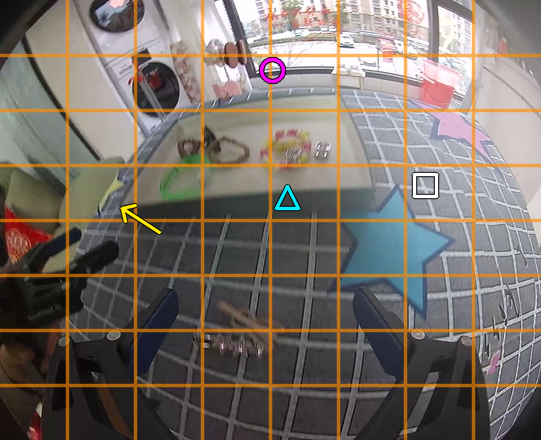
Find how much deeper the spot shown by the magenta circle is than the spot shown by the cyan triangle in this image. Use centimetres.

136.1cm

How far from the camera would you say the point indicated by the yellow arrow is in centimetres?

22.1cm

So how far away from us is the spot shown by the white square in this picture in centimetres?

17.9cm

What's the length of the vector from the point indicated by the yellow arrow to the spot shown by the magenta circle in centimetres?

199.7cm

